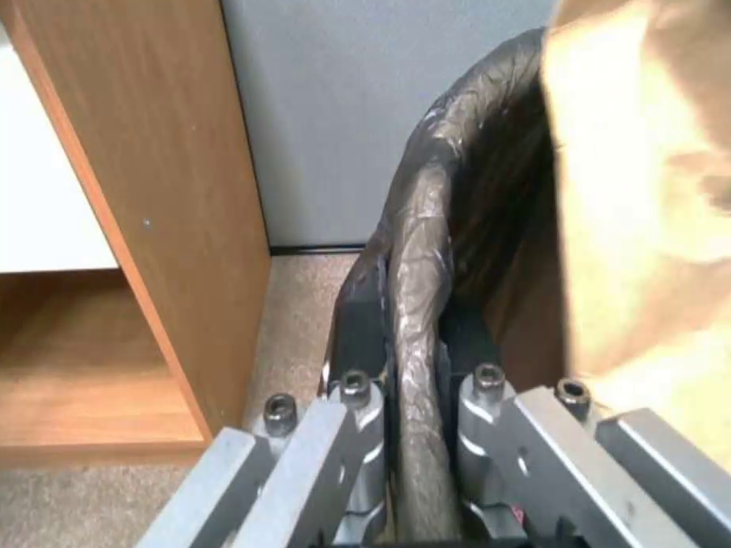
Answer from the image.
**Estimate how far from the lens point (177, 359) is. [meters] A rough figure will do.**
approx. 0.33 meters

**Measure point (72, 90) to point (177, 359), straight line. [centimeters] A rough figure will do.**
approx. 17 centimeters

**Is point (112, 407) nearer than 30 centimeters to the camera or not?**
no

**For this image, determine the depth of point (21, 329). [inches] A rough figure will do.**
approx. 19 inches

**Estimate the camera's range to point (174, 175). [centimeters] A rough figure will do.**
approx. 33 centimeters

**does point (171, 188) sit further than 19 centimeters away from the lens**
yes

